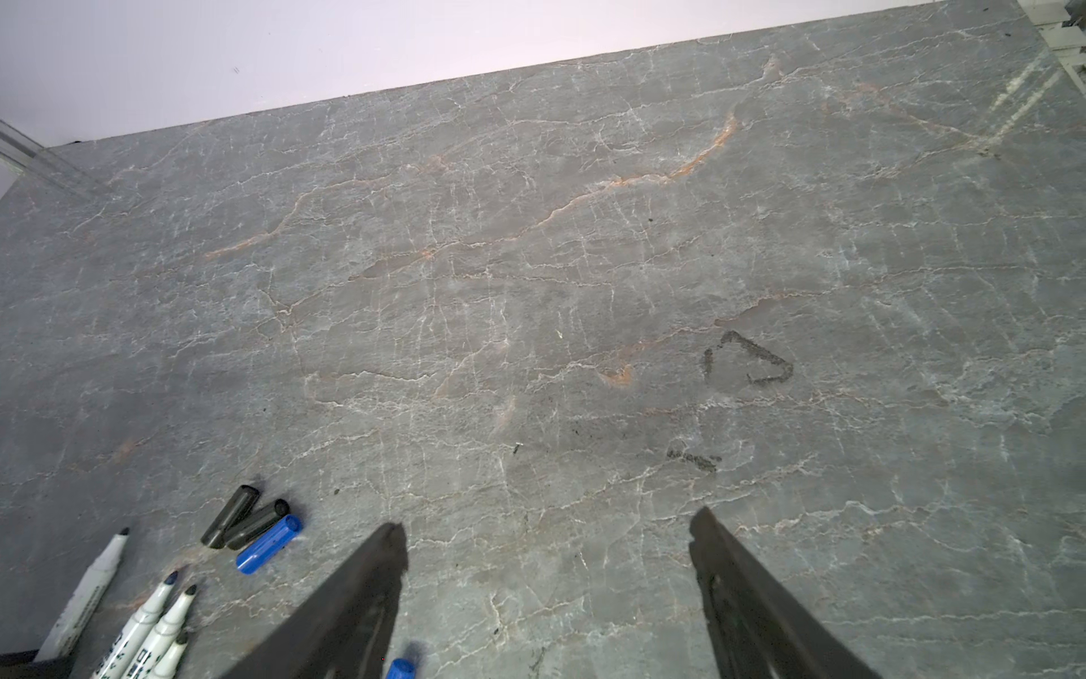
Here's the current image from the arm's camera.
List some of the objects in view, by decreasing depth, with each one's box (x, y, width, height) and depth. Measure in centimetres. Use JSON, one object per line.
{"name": "black marker cap", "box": [201, 485, 59, 64], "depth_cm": 24.3}
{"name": "black marker cap", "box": [226, 499, 64, 51], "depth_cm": 23.4}
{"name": "blue marker cap", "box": [236, 514, 66, 61], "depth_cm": 22.7}
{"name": "white marker", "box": [91, 571, 87, 108], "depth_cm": 22.6}
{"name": "white marker", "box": [124, 585, 73, 94], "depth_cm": 22.0}

